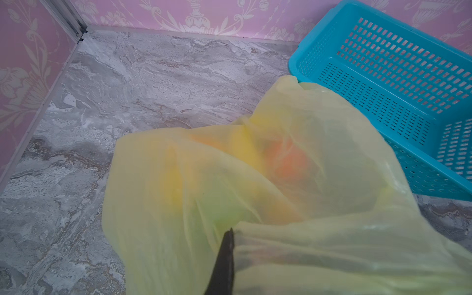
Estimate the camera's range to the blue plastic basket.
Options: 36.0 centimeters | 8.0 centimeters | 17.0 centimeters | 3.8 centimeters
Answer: 36.0 centimeters
